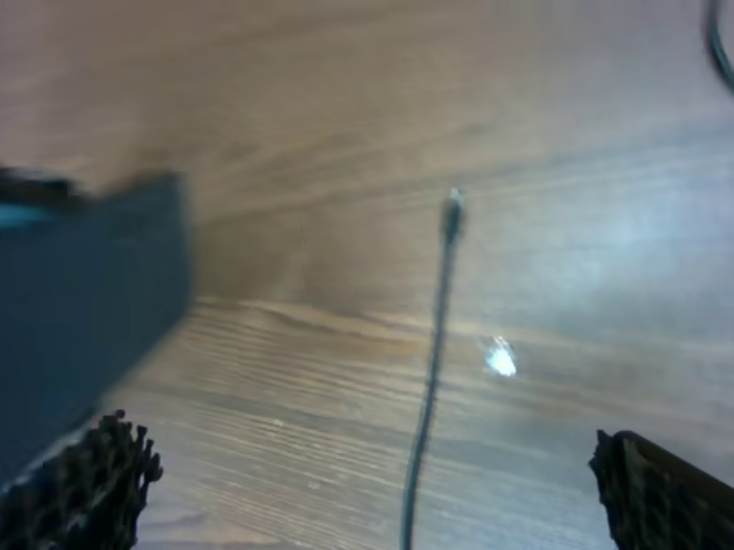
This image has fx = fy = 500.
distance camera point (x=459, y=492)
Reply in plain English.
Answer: Looks like 292 millimeters.
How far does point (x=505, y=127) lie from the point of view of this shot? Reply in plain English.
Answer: 295 millimeters, roughly.
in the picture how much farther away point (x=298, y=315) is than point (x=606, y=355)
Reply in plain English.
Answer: Looks like 86 millimeters.
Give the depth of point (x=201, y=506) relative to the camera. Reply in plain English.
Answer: About 376 millimeters from the camera.
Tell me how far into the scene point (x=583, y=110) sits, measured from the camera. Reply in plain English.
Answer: Point (x=583, y=110) sits about 276 millimeters away.
